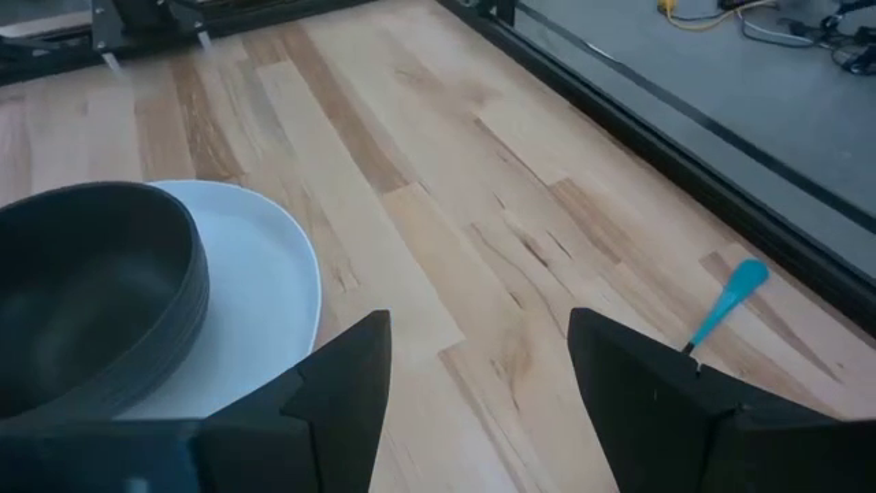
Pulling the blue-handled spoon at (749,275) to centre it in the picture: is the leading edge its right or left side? left
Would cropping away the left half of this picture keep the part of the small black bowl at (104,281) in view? no
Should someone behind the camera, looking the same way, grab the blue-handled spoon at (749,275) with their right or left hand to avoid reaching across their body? right
